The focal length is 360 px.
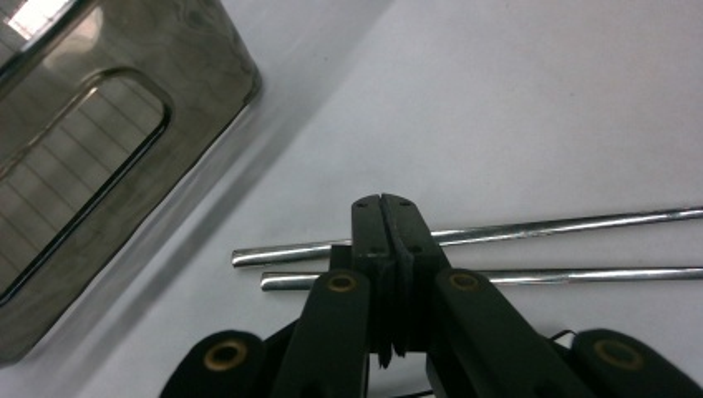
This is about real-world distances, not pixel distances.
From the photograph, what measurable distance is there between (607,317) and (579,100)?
8.1 cm

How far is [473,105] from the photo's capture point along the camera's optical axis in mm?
142

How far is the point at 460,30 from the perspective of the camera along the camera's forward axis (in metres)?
0.148

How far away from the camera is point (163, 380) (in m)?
0.131

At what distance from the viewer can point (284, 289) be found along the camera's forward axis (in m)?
0.134

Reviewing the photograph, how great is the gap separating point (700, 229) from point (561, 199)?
0.049 metres

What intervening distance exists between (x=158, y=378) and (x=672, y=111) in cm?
21.7

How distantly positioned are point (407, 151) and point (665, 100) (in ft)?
0.332

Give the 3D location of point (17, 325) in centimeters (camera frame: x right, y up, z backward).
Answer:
(-10.9, -4.1, -11.6)

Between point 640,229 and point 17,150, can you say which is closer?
point 17,150

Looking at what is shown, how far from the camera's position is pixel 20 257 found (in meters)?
0.100

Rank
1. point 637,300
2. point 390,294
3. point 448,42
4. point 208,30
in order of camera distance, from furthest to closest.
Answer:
1. point 448,42
2. point 637,300
3. point 208,30
4. point 390,294

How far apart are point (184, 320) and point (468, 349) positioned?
114 mm

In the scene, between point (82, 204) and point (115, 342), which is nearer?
point (82, 204)

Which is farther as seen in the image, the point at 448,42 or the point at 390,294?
the point at 448,42

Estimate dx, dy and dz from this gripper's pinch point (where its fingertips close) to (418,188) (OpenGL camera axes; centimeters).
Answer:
(1.6, 1.2, -2.4)

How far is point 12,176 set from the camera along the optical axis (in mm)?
83

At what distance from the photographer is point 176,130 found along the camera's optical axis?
118 millimetres

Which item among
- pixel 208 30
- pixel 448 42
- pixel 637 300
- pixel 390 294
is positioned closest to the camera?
pixel 390 294

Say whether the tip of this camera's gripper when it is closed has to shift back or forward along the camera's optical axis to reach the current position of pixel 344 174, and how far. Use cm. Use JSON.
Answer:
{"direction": "forward", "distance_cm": 2.7}

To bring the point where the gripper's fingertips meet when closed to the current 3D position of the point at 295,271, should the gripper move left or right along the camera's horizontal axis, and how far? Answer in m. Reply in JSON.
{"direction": "left", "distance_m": 0.030}

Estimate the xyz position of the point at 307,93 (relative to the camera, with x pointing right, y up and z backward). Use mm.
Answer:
(-18, 43, -147)

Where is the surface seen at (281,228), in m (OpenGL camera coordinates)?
(-0.027, -0.011, -0.138)

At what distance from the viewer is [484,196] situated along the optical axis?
13.5 cm

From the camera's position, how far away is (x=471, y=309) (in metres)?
0.063

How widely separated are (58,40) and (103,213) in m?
0.060

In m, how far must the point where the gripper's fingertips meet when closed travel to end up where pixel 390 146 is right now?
0.040
